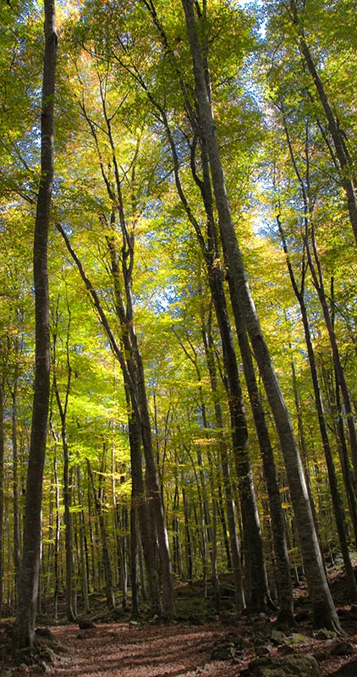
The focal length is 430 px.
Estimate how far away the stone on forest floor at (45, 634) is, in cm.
807.0
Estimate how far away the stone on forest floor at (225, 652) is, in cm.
611.7
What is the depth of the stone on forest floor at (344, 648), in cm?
492.2
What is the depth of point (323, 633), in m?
5.738
